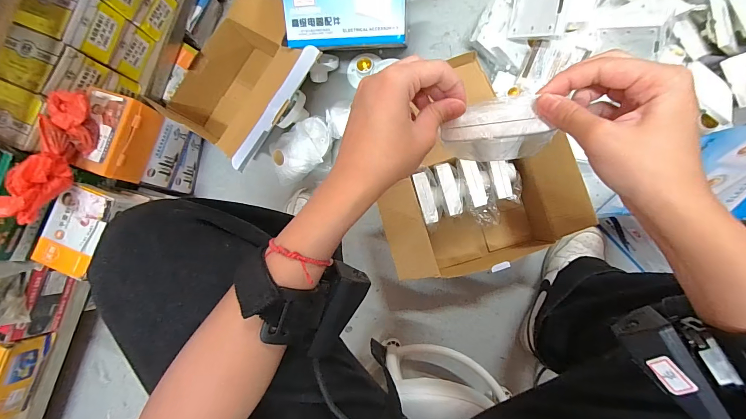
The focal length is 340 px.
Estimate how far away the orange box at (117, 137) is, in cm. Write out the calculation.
Endpoints: (128, 96), (105, 177)
True size ≈ 13.4 cm
Size in the image = √((128 − 105)² + (177 − 96)²) = 84 px
Distance = focal length × true size ÷ size in the image = 340 × 13.4 ÷ 84 = 54.2 cm
